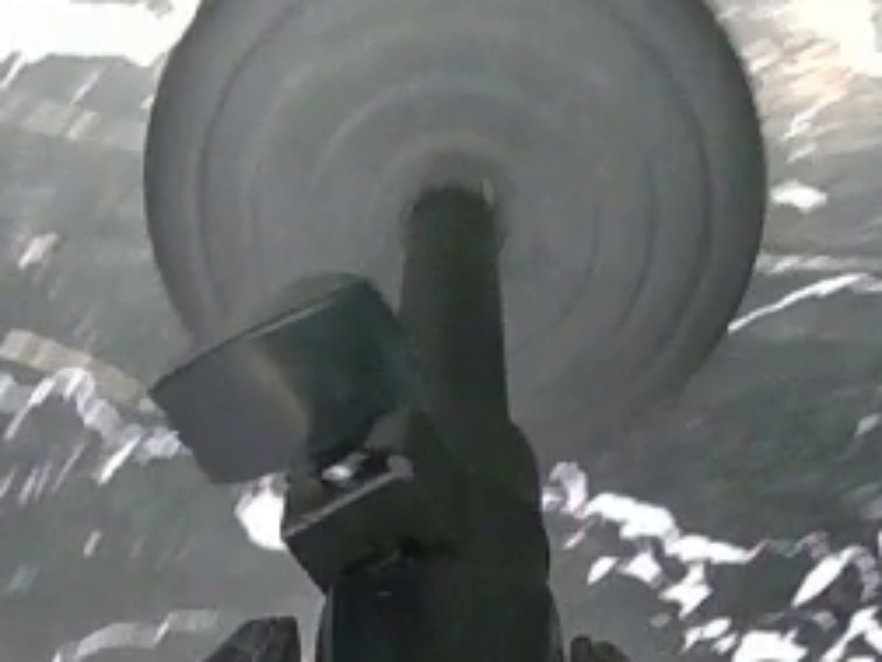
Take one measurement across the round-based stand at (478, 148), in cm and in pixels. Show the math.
Actual span ~ 11.8 cm
Opposite edges: (180, 48), (757, 242)
Span in pixels = sqrt((757 - 180)**2 + (242 - 48)**2) = 609 px
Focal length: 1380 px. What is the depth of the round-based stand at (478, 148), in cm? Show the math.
Depth = focal length * actual span / span in pixels = 1380 * 11.8 / 609 = 26.7 cm
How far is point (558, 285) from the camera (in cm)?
27.1
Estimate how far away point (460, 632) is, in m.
0.134
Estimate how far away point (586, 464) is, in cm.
29.0
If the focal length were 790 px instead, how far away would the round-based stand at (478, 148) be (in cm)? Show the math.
Depth = focal length * actual span / span in pixels = 790 * 11.8 / 609 = 15.3 cm
